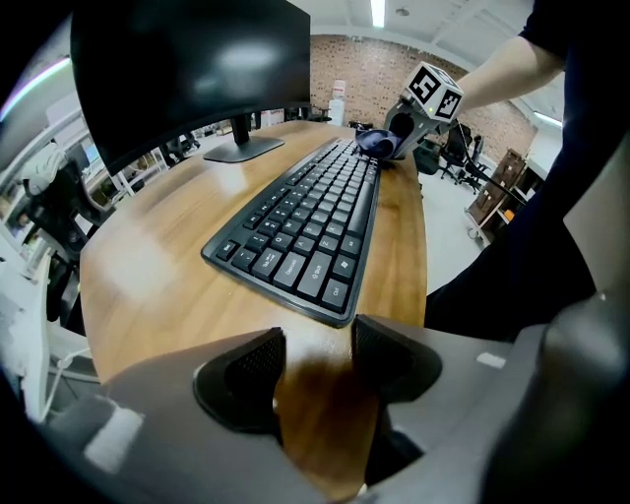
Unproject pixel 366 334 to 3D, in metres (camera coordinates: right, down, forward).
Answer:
(0.030, 0.052, 0.080)

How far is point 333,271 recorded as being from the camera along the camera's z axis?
0.117m

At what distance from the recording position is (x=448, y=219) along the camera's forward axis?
56.99 inches

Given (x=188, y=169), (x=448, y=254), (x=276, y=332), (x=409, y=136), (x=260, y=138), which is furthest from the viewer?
(x=448, y=254)

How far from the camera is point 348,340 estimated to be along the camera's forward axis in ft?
0.339

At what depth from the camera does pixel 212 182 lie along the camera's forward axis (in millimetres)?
231

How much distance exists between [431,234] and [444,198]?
1.109 meters

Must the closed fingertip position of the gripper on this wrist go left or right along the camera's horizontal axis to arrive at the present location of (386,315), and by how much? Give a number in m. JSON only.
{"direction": "right", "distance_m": 0.052}

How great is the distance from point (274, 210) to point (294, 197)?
31mm

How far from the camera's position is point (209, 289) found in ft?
0.391

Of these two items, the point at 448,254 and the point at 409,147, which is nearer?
the point at 409,147

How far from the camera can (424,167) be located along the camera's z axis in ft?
4.015

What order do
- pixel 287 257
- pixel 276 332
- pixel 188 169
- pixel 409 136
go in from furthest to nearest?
1. pixel 188 169
2. pixel 409 136
3. pixel 287 257
4. pixel 276 332

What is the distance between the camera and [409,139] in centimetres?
23.1

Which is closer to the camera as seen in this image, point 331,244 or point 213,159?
point 331,244

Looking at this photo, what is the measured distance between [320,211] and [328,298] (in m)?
0.095

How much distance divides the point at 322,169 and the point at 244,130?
0.942 feet

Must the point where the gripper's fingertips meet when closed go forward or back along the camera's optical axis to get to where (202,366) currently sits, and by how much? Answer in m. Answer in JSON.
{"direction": "back", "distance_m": 0.075}

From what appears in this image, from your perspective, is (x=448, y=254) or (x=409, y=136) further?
(x=448, y=254)

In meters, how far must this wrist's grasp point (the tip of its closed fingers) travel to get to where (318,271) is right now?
0.036

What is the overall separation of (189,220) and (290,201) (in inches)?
6.01

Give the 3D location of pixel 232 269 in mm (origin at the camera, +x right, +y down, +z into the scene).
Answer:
(-68, 17, 111)

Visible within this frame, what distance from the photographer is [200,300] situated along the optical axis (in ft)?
0.368

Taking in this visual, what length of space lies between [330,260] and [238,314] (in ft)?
0.294

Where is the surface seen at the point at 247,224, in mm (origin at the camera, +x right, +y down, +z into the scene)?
(-67, -23, 136)

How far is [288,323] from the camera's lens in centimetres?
10.9

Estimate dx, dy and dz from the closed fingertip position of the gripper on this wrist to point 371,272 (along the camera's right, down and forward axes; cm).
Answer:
(4.6, -3.0, 3.0)
